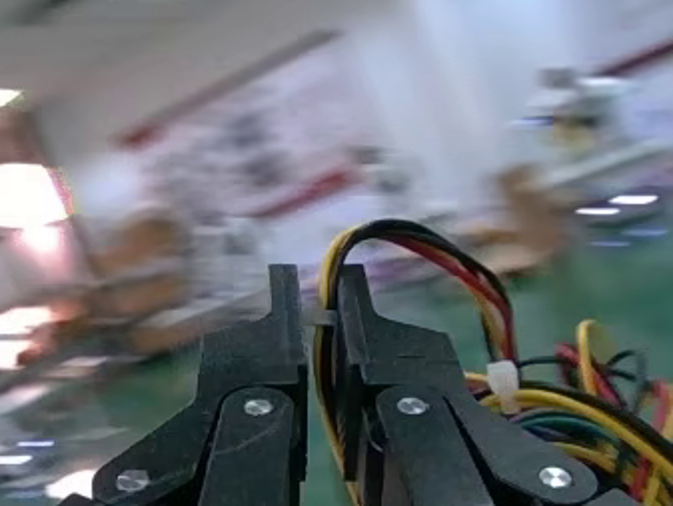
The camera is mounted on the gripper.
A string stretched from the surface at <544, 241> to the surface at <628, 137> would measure 0.86 m.
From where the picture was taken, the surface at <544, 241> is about 6.13 m away.
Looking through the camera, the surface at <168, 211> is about 7.08 m away.
